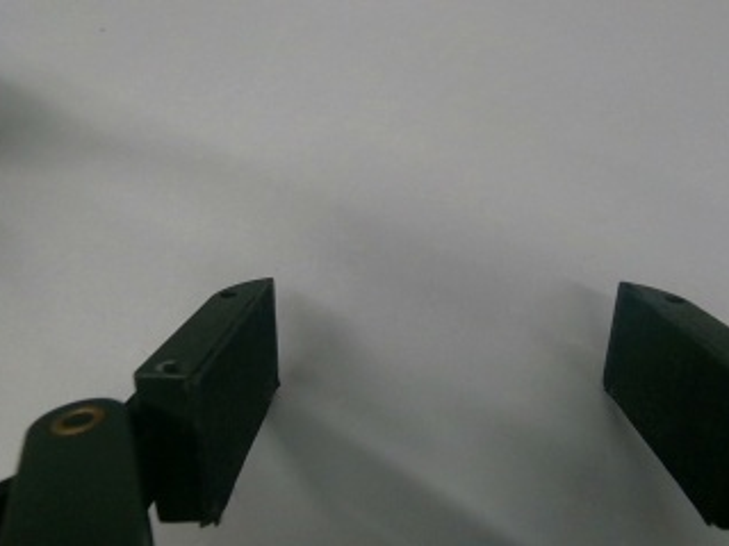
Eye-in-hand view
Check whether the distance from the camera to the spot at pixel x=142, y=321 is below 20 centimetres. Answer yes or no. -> Yes
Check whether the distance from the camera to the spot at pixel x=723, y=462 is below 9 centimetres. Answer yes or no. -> Yes
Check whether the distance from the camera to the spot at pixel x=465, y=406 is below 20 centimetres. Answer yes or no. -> Yes
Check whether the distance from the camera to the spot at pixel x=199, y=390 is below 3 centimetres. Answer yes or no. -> No
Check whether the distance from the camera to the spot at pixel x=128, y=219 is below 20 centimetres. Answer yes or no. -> Yes
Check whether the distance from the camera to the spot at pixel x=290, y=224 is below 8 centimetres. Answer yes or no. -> No
